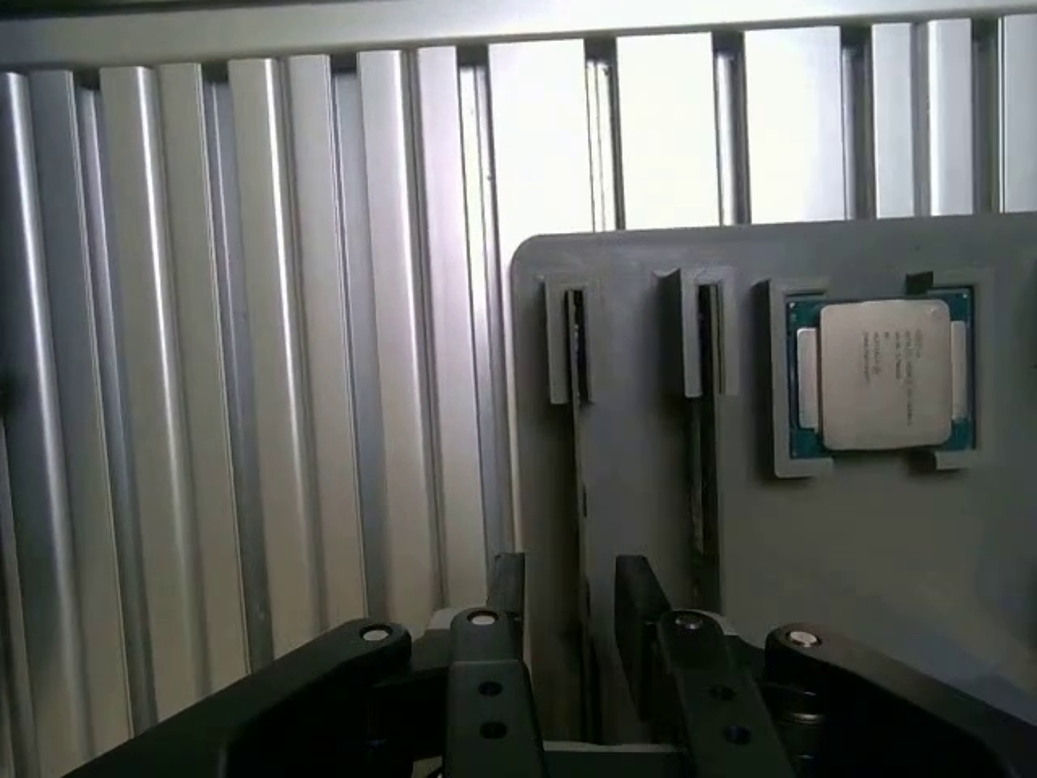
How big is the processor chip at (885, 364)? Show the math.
Physical size ≈ 4.2 cm
Opposite edges: (883, 300), (888, 447)
Size in the image = √((888 - 883)² + (447 - 300)²) = 147 px
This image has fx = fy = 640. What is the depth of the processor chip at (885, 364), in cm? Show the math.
Distance from the camera = focal length · physical size / size in the image = 640 · 4.2 / 147 = 18.3 cm
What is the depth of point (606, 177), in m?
0.20
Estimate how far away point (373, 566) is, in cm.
20.5
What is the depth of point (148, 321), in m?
0.20
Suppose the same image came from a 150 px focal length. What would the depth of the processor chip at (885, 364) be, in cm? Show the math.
Distance from the camera = focal length · physical size / size in the image = 150 · 4.2 / 147 = 4.3 cm
